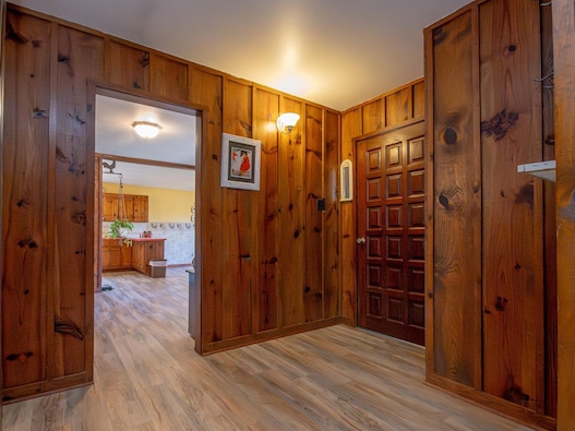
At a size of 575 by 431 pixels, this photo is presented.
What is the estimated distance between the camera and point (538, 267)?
5.65ft

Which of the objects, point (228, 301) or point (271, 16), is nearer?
point (271, 16)

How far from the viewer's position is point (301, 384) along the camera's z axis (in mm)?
2107

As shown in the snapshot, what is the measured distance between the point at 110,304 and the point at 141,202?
553 centimetres

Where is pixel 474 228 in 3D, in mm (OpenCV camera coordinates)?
(1220, 88, 1980)

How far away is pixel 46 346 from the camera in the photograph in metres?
1.95

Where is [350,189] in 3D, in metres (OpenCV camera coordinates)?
(0.74, -0.30, 3.51)

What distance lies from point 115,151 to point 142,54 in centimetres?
341

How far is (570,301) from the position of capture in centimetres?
87

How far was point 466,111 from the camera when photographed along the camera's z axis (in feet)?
6.73

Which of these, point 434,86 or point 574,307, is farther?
point 434,86

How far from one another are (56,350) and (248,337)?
4.90ft

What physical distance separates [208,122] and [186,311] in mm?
2557

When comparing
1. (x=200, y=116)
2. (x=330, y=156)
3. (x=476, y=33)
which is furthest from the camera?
(x=330, y=156)

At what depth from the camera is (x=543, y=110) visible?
1730 millimetres

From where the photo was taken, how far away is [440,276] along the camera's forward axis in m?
2.14

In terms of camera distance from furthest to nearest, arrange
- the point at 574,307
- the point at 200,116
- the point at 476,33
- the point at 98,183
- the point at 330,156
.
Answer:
the point at 98,183
the point at 330,156
the point at 200,116
the point at 476,33
the point at 574,307

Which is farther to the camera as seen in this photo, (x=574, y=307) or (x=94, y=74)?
(x=94, y=74)

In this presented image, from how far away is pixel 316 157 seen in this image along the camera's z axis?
11.4 feet

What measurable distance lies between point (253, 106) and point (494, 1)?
6.41 feet

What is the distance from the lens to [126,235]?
8515 mm

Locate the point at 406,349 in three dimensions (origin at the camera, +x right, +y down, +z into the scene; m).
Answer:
(1.10, 1.25, 2.78)

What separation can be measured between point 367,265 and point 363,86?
1904 millimetres
